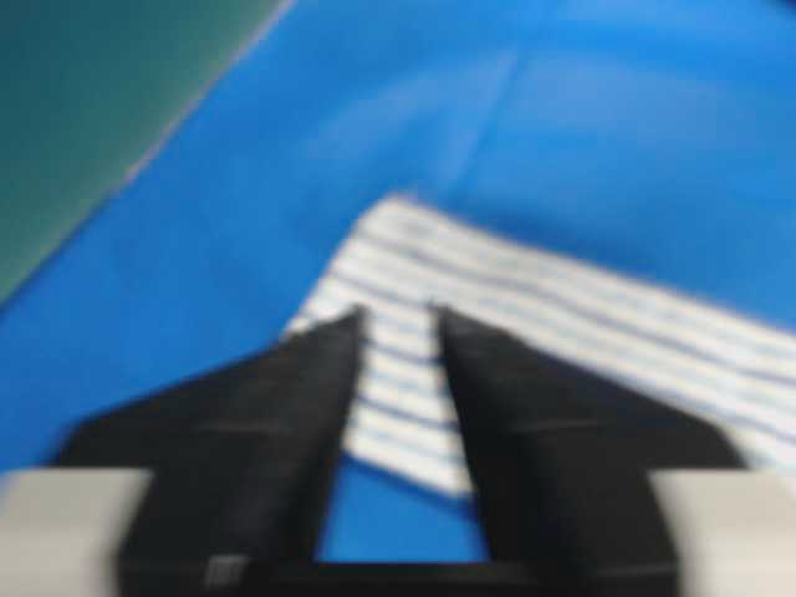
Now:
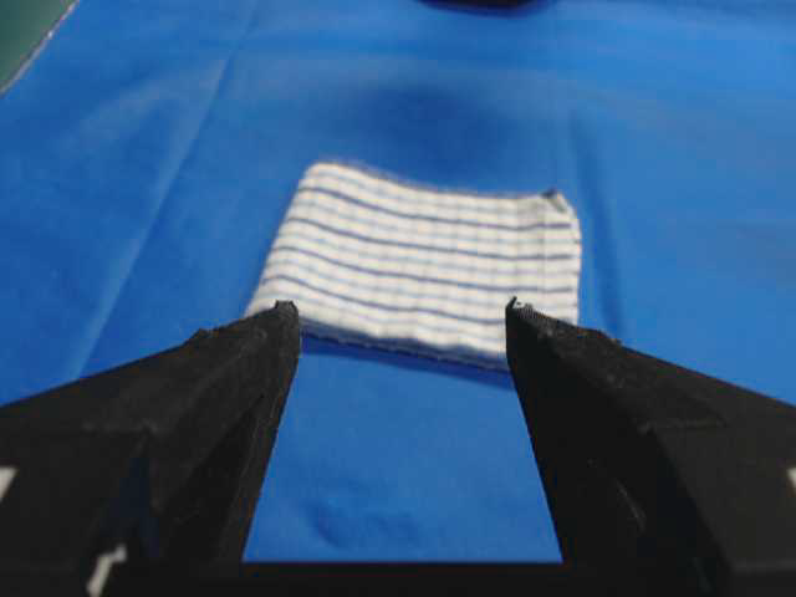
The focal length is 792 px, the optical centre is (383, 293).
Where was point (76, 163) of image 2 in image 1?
[309, 194]
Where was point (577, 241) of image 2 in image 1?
out of view
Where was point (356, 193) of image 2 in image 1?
[681, 339]
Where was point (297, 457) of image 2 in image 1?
out of view
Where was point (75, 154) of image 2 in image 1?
[310, 180]
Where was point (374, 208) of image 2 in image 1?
[704, 367]
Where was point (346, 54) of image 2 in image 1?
[675, 80]
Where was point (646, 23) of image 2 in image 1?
out of view
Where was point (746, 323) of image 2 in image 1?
out of view
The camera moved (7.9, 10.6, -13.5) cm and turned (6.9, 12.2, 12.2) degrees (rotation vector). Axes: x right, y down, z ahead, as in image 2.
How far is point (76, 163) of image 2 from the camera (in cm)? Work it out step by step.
Match in image 1: (309, 194)
Lens distortion: small
Without the rotation = (309, 194) rotated by (-6.9, -12.2, -12.2) degrees = (125, 324)
Parallax in y = 324 − 163 = 161 px
Pixels from centre = 324 − 293 = 31 px
Depth = (focal length × move down − pixels from centre × move ahead) / parallax = (792 × 10.6 − 31 × (-13.5)) / 161 = (8395.2 − (-418.5)) / 161 = 8813.7 / 161 = 54.7 cm
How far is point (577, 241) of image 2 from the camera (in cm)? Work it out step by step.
Match in image 1: out of view, so can't triangulate
Depth by eye ≈ 48.9 cm
